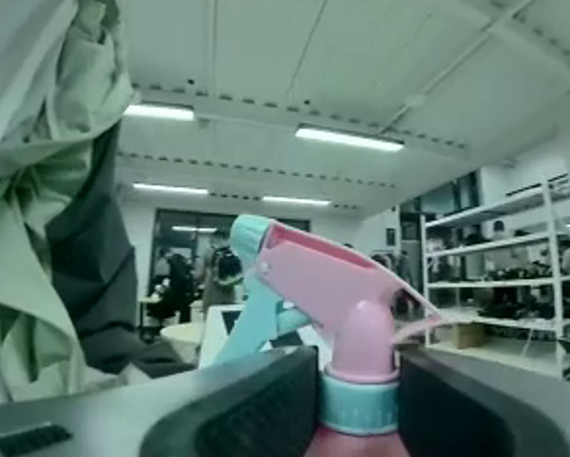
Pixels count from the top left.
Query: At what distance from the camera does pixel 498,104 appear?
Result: 2.300 m
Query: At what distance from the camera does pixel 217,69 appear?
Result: 2.528 m
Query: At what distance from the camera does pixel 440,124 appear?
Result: 2.848 m
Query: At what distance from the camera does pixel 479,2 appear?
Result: 1.331 m
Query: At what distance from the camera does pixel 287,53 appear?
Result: 2.241 m
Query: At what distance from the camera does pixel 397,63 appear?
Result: 2.124 m
